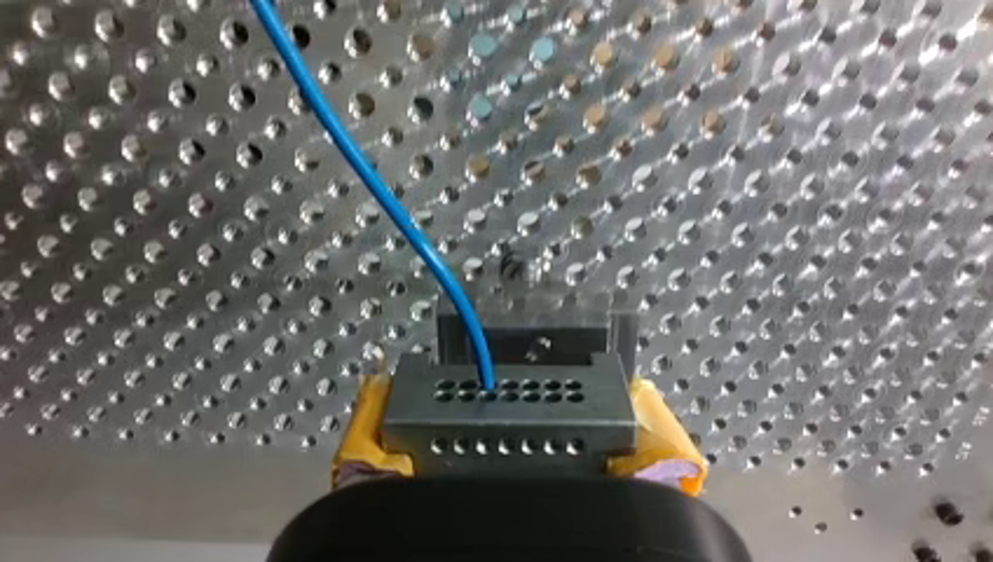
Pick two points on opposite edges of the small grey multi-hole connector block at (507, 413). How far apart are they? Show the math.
Physical size ≈ 4.0 cm
Endpoints: (387, 415), (633, 412)
Apparent size = sqrt((633 - 387)^2 + (415 - 412)^2) = 246 px
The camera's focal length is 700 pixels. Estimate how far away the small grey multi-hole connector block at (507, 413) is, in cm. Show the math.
Distance = focal length * physical size / apparent size = 700 * 4.0 / 246 = 11.4 cm
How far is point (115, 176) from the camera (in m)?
0.258
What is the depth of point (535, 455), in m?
0.114
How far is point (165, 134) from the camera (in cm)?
25.1
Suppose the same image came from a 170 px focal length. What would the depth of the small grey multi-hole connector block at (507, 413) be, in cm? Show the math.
Distance = focal length * physical size / apparent size = 170 * 4.0 / 246 = 2.8 cm
